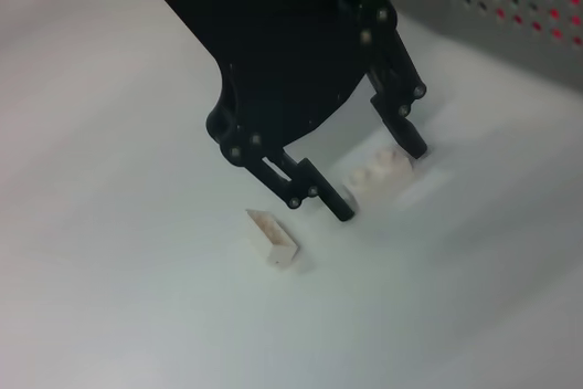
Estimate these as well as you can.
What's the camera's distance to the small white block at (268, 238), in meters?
0.333 m
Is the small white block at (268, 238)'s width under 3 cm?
Yep
